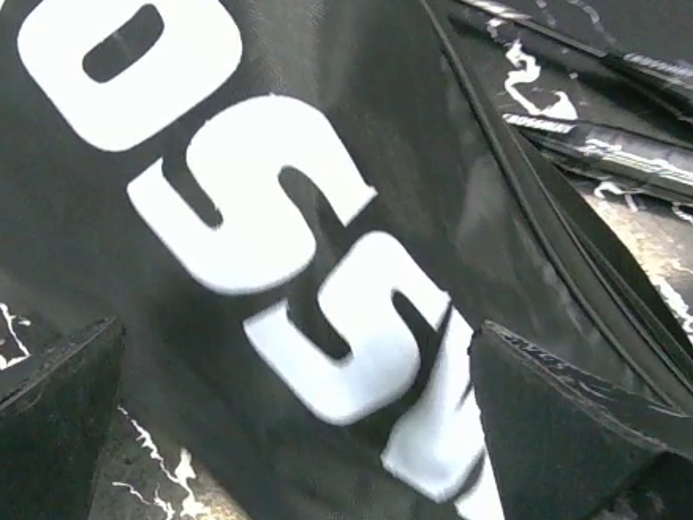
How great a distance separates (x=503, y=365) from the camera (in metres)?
0.128

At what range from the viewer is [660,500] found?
0.243ft

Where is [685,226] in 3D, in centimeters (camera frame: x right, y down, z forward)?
(16.7, -1.7, 31.5)

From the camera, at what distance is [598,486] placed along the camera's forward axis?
0.290ft

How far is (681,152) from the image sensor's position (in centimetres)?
30.0

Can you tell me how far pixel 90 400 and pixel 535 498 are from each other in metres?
0.087

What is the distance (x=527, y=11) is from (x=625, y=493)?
0.995ft

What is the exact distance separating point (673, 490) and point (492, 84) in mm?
280

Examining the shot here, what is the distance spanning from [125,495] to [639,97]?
32.1 centimetres

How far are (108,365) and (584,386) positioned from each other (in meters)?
0.096

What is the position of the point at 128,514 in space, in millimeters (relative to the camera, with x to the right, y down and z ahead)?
(-100, 117, 276)

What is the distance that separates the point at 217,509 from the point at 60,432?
0.192 metres

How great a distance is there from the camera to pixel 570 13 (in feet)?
1.090

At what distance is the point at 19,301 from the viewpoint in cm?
28.9

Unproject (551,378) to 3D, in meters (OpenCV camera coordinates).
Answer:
(0.035, 0.020, 0.109)

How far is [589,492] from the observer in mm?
91

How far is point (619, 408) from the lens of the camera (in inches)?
3.78

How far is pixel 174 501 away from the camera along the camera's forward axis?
0.278 meters
